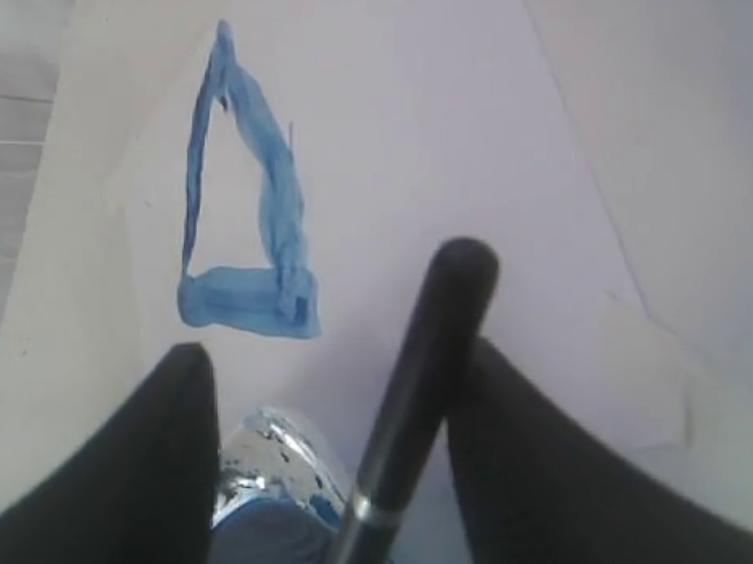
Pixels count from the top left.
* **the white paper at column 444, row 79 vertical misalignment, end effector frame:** Up by 2.4 cm
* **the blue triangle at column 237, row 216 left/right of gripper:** Left
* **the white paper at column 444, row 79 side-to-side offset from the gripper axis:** Right by 3.7 cm
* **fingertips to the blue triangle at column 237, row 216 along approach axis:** 21.0 cm
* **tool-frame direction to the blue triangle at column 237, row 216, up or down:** Down
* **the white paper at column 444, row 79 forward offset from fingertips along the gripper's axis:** 12.1 cm
